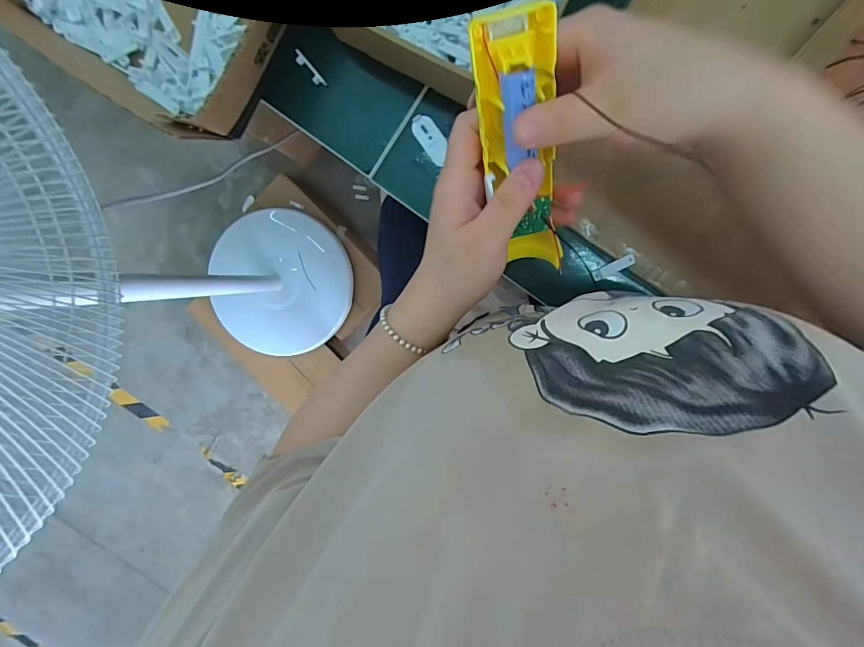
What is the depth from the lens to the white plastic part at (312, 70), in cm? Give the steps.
Opposite edges: (295, 49), (325, 86)
Real size parallel to the image plane ≈ 4.2 cm
Size in pixels = √((325 - 295)² + (86 - 49)²) = 48 px
Focal length ≈ 420 px
Depth = focal length · real size / size in pixels = 420 · 4.2 / 48 = 36.8 cm
